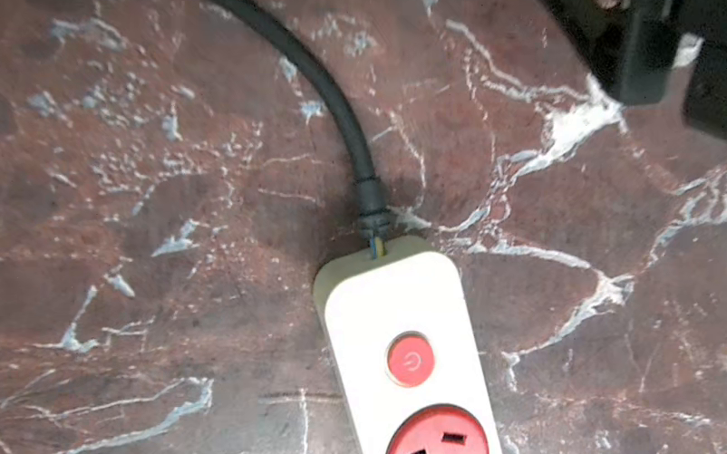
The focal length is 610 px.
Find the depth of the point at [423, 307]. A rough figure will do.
8 inches
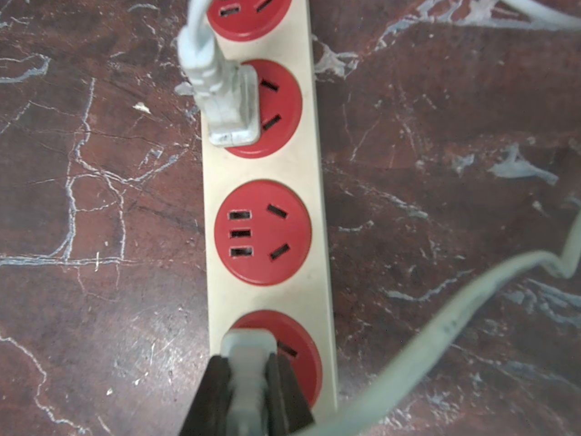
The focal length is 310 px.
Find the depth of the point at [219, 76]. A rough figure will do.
3 inches
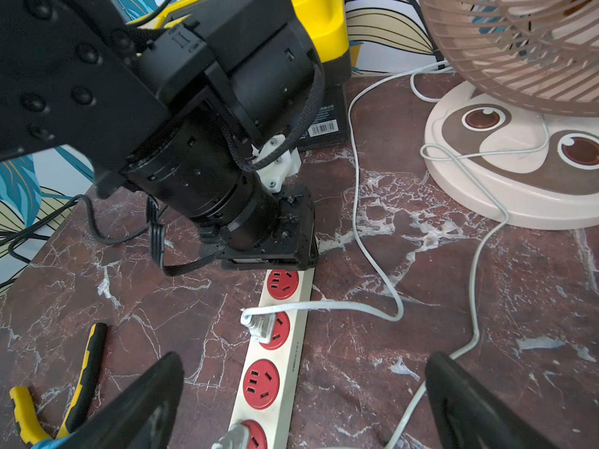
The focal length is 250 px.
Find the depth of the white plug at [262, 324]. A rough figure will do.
10 inches
